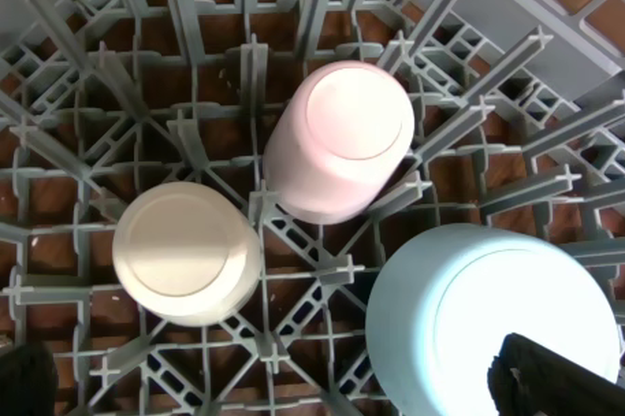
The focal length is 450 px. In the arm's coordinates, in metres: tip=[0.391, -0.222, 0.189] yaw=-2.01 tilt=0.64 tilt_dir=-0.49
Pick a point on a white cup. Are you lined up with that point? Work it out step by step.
White cup: at (186, 257)
Where the gripper would land if lowered vertically: (256, 333)
Gap right in the picture ≈ -0.031 m
Gap up in the picture ≈ 0.035 m
Picture right, in the arm's axes = (cos(yaw), sin(yaw)) = (cos(-2.01), sin(-2.01)) = (-0.425, -0.905)
Picture up, in the arm's axes = (-sin(yaw), cos(yaw)) = (0.905, -0.425)
Move = gap right × picture right + gap up × picture up = -0.031 × (-0.425, -0.905) + 0.035 × (0.905, -0.425) = (0.045, 0.013) m
Goal = tip + move = (0.391, -0.222) + (0.045, 0.013) = (0.436, -0.209) m
Distance to move = √(0.045² + 0.013²) = 0.047 m
Lined up (within 0.02 m)? 0.047 ≥ 0.02, so no
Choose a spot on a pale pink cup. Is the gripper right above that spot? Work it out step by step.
Pale pink cup: at (342, 136)
Where the gripper would land if lowered vertically: (256, 333)
Gap right in the picture ≈ 0.037 m
Gap up in the picture ≈ 0.091 m
Picture right, in the arm's axes = (cos(yaw), sin(yaw)) = (cos(-2.01), sin(-2.01)) = (-0.425, -0.905)
Picture up, in the arm's axes = (-sin(yaw), cos(yaw)) = (0.905, -0.425)
Move = gap right × picture right + gap up × picture up = 0.037 × (-0.425, -0.905) + 0.091 × (0.905, -0.425) = (0.067, -0.072) m
Goal = tip + move = (0.391, -0.222) + (0.067, -0.072) = (0.458, -0.294) m
Distance to move = √(0.067² + (-0.072)²) = 0.098 m
Lined up (within 0.02 m)? 0.098 ≥ 0.02, so no
